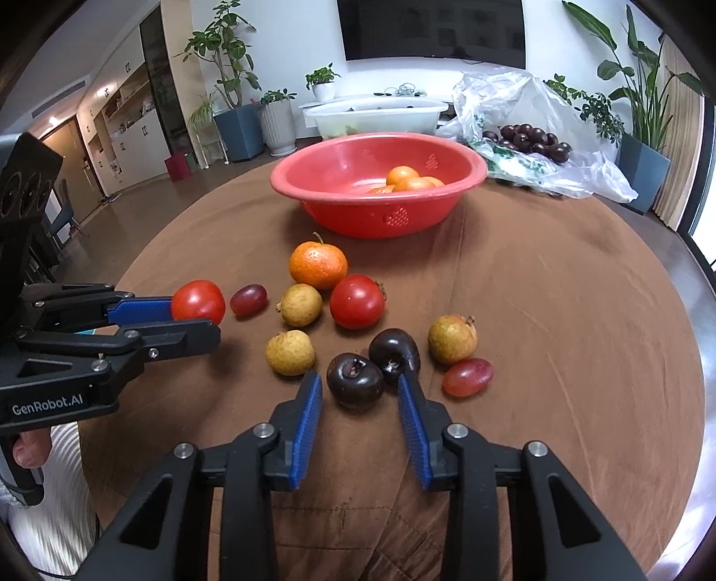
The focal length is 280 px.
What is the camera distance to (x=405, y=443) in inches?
4.69

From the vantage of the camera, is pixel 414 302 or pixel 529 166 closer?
pixel 414 302

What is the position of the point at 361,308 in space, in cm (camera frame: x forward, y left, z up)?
(15.2, -0.1, 0.1)

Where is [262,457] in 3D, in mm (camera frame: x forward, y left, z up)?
(69, 28, -43)

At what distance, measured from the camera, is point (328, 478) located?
0.363 feet

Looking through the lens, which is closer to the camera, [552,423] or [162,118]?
[552,423]

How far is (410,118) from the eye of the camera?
0.981ft

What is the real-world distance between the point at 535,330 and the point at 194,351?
20.0 cm

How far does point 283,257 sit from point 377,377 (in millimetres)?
149

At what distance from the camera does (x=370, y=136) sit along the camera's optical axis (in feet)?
0.928

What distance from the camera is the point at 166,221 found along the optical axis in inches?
63.89

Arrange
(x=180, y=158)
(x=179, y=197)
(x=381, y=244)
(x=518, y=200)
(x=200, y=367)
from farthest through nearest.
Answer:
(x=180, y=158) > (x=179, y=197) > (x=518, y=200) > (x=381, y=244) > (x=200, y=367)

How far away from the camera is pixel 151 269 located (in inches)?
10.05

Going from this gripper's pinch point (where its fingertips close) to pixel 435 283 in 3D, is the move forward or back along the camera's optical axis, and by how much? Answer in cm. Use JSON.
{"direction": "forward", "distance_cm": 5.8}

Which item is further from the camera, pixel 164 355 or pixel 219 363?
pixel 219 363

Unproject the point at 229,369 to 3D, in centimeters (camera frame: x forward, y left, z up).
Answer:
(15.8, 8.2, -3.7)

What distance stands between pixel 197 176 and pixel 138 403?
295.7 cm

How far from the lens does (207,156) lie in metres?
2.288

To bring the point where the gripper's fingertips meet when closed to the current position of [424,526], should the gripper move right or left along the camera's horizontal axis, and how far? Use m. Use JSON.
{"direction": "right", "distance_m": 0.028}

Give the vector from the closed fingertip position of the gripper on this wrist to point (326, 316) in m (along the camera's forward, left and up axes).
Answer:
(0.049, 0.022, 0.033)

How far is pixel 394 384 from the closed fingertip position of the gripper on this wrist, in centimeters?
1.6

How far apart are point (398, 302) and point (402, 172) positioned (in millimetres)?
153

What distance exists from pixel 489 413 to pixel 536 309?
0.087 meters

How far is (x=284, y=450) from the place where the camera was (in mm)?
73

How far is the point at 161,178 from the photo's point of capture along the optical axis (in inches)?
104.66

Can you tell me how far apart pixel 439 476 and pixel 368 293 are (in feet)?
0.351

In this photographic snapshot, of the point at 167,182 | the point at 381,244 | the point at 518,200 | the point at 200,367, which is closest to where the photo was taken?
the point at 200,367
